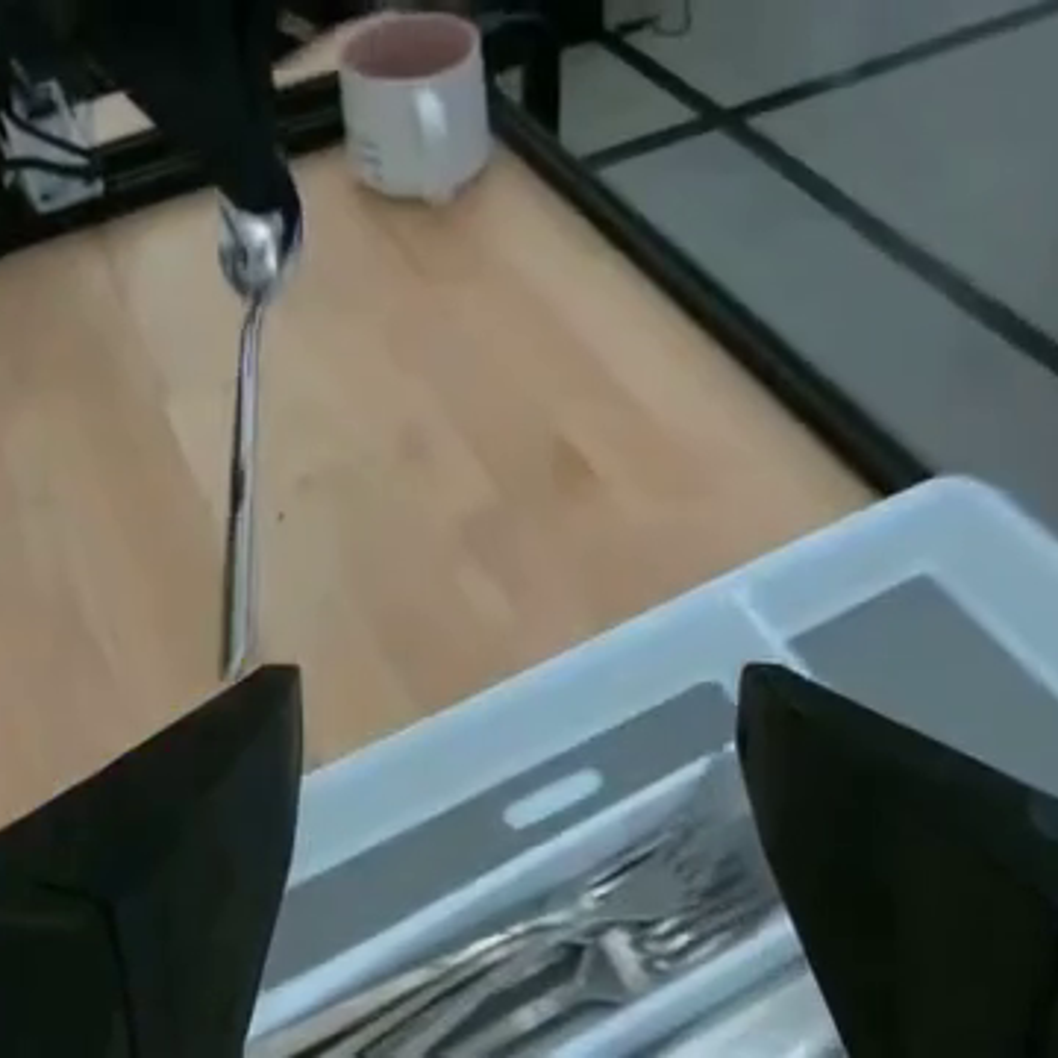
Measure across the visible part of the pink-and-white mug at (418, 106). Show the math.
True size ≈ 9.6 cm
Edges: (342, 116), (485, 98)
Size in the image = √((485 − 342)² + (116 − 98)²) = 144 px
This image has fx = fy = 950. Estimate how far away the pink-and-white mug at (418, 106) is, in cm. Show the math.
Distance = focal length × true size ÷ size in the image = 950 × 9.6 ÷ 144 = 63.3 cm
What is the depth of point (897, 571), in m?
0.427
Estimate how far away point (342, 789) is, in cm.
35.4
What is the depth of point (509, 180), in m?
0.669
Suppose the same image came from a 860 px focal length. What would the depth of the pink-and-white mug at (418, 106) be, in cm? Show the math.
Distance = focal length × true size ÷ size in the image = 860 × 9.6 ÷ 144 = 57.3 cm
